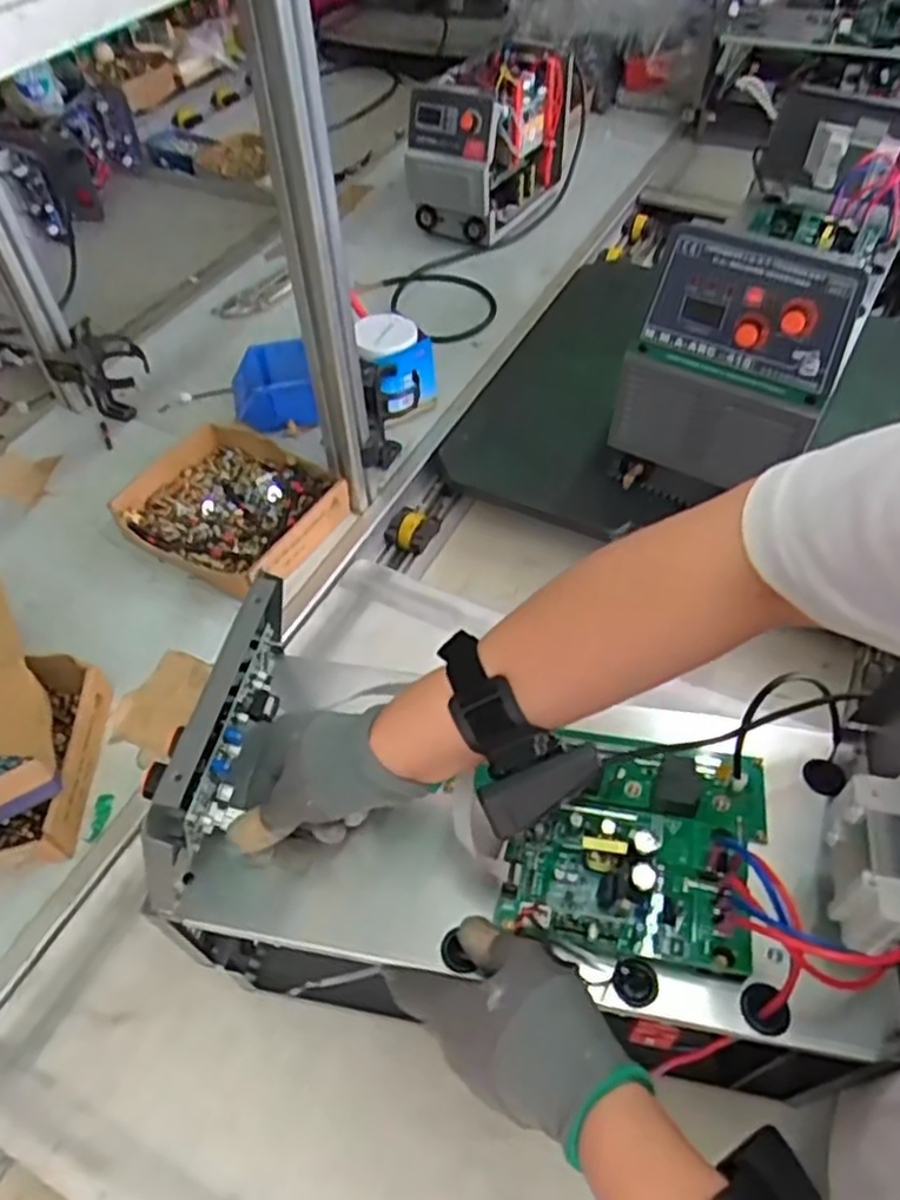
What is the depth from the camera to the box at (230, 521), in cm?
92.6
